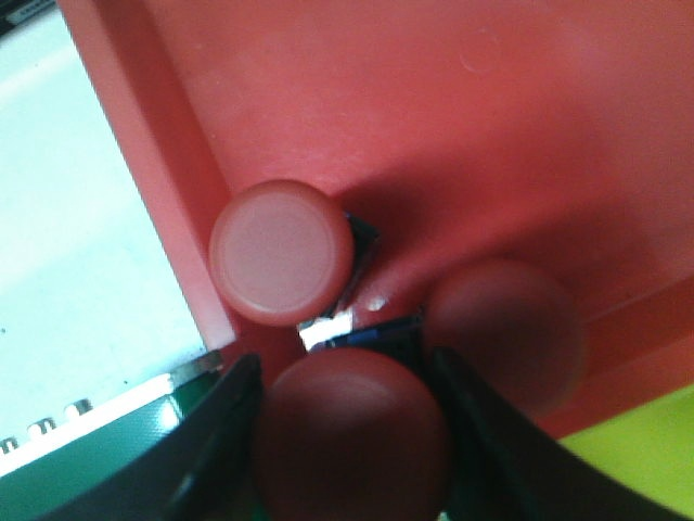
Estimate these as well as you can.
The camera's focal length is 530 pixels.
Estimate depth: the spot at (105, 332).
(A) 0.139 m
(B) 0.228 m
(B) 0.228 m
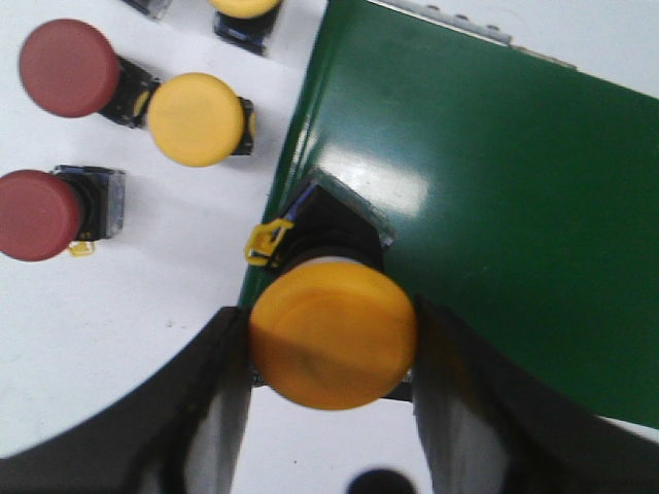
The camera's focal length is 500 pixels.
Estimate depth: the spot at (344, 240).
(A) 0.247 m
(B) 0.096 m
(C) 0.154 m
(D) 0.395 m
(C) 0.154 m
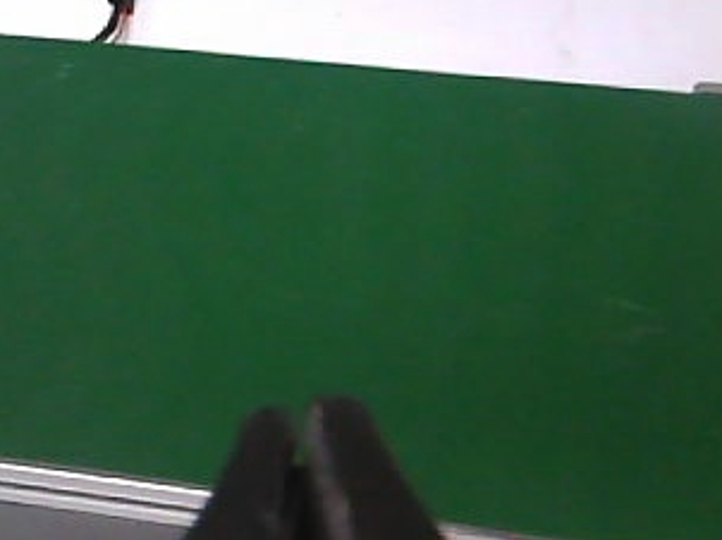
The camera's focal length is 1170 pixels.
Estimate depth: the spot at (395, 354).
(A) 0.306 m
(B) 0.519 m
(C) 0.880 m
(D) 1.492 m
(A) 0.306 m
